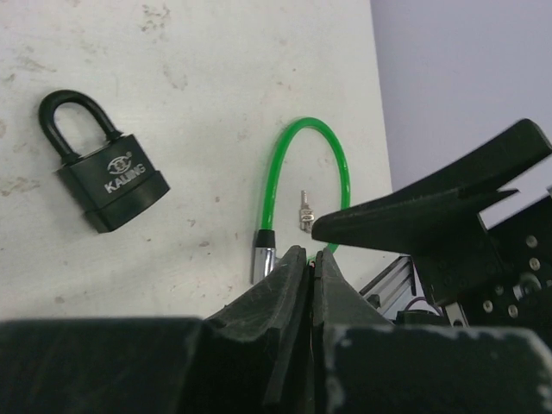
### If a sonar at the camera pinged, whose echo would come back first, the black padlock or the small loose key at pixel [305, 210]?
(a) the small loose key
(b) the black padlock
b

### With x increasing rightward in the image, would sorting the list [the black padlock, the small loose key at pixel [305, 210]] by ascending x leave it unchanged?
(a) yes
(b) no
a

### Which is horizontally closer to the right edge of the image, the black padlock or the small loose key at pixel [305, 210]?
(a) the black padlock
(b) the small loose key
b

